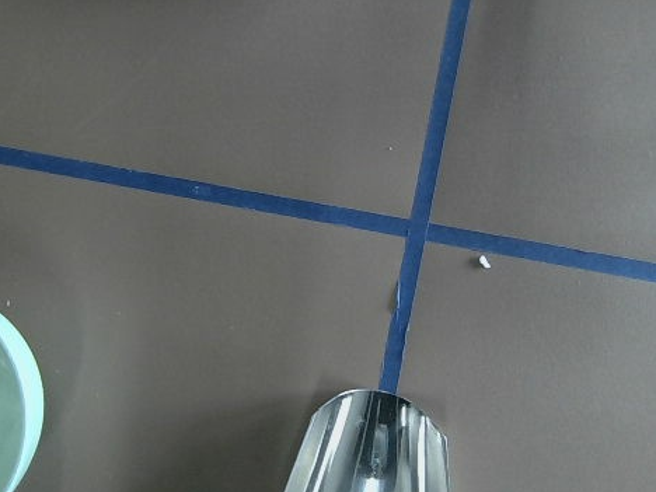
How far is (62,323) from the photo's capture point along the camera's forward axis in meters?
0.359

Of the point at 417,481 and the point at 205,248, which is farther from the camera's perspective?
the point at 205,248

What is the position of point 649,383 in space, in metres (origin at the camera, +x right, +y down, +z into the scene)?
(0.171, 0.073, 0.341)

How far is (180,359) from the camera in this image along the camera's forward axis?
35.4 cm

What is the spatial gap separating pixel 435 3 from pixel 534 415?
229 mm

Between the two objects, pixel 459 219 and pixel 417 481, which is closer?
pixel 417 481

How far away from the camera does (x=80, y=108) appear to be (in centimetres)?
36.2

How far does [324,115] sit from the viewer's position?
0.355 m

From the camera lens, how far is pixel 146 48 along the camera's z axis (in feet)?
1.187

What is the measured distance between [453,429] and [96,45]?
28.8 centimetres

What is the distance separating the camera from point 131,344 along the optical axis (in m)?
0.356

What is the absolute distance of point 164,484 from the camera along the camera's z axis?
1.154ft

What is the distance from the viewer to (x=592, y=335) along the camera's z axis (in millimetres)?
344

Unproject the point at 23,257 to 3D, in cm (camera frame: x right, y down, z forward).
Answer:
(-16.9, 0.6, 36.1)

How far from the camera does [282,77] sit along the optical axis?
0.357 meters

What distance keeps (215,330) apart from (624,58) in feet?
0.870

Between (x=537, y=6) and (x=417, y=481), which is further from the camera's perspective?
(x=537, y=6)

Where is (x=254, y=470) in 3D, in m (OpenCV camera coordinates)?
(-0.040, 0.122, 0.350)

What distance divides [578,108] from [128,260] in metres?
0.258

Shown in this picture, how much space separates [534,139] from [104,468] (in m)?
0.295

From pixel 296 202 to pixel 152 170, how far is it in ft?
0.268
